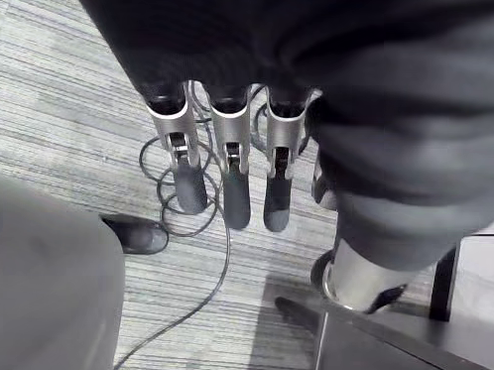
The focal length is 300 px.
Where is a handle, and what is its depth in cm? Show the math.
Position in the image: (235, 181)
Edges: (224, 197), (249, 196)
Size in pixels = sqrt((249 - 224)^2 + (197 - 196)^2) = 25 px
Physical size: about 1.3 cm
Distance from the camera = focal length * physical size / size in pixels = 300 * 1.3 / 25 = 15.6 cm
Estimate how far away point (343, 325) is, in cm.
38.2
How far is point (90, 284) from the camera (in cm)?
15.4
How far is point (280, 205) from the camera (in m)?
0.151
